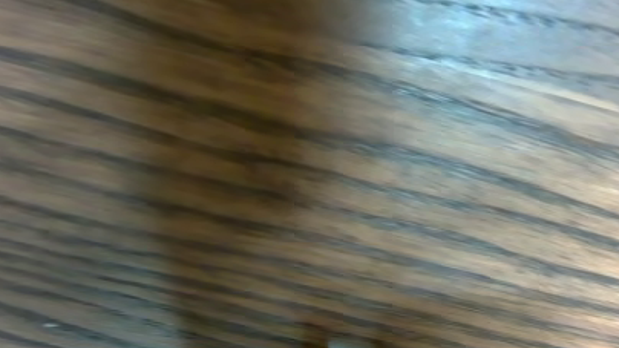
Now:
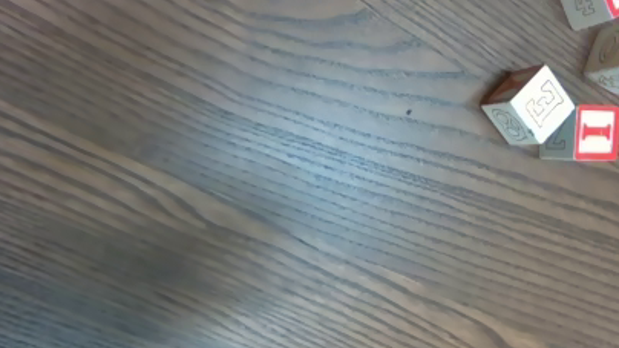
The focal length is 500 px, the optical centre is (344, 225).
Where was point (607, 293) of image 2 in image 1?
out of view
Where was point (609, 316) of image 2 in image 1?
out of view
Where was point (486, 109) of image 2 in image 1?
out of view
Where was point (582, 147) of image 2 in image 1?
out of view
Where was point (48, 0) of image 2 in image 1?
out of view
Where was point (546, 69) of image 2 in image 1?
out of view
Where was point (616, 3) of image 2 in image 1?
out of view
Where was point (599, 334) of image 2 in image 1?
out of view
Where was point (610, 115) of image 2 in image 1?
out of view
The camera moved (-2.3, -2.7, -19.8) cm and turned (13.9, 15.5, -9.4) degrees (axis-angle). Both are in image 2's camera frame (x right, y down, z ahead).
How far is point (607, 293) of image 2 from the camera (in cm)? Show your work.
In image 1: out of view, so can't triangulate
Depth ≈ 33.0 cm
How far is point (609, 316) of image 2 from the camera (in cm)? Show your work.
In image 1: out of view, so can't triangulate
Depth ≈ 33.4 cm
